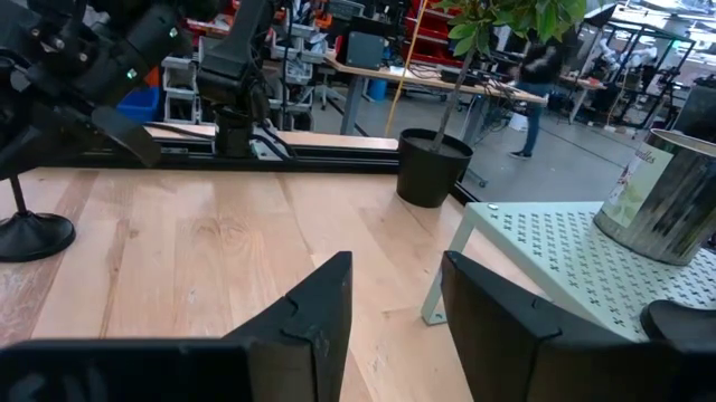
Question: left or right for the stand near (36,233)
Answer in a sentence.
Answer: In this image, the stand near (36,233) sits on the gripper's left.

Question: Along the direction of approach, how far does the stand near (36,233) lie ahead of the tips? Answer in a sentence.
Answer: To be level with the stand near (36,233), the gripper must still advance 20.6 centimeters.

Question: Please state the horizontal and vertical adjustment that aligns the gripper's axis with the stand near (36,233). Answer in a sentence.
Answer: The alignment correction needed for the stand near (36,233) in the gripper's frame is 31.1 centimeters to the left and 8.7 centimeters down.

